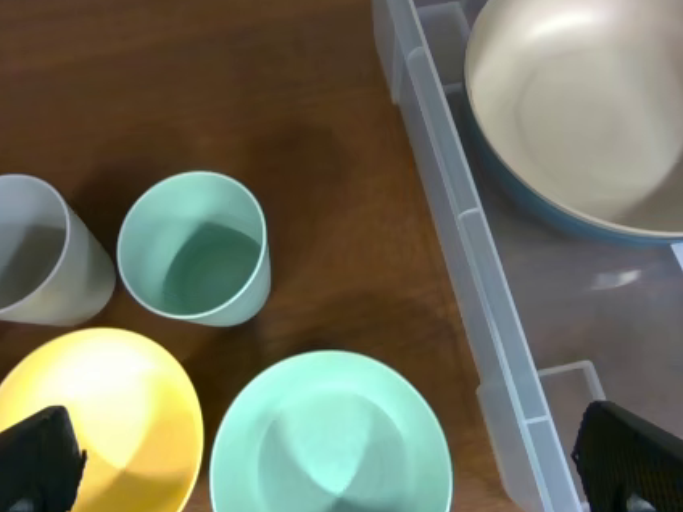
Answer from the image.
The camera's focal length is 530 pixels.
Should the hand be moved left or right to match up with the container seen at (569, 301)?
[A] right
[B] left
[A] right
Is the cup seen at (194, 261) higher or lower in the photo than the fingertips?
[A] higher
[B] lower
[A] higher
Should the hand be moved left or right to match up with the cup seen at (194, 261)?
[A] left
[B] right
[A] left
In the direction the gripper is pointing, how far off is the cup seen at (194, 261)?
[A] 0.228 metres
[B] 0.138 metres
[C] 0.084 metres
[A] 0.228 metres
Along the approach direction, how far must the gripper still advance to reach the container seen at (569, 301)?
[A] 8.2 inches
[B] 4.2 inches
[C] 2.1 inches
[A] 8.2 inches
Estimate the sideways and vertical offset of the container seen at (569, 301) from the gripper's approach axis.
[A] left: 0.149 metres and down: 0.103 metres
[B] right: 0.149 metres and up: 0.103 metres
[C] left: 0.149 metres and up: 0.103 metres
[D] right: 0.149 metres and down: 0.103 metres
[D] right: 0.149 metres and down: 0.103 metres
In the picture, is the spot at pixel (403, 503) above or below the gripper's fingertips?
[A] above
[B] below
[B] below
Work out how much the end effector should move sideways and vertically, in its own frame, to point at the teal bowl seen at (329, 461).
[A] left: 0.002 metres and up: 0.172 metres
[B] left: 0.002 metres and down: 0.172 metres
[B] left: 0.002 metres and down: 0.172 metres
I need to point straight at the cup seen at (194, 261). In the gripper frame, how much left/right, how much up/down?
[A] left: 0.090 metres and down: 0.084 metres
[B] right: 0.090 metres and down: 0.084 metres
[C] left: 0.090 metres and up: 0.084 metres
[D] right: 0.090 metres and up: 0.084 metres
[A] left: 0.090 metres and down: 0.084 metres
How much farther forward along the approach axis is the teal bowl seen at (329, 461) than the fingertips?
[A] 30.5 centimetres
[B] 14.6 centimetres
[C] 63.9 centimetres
[B] 14.6 centimetres
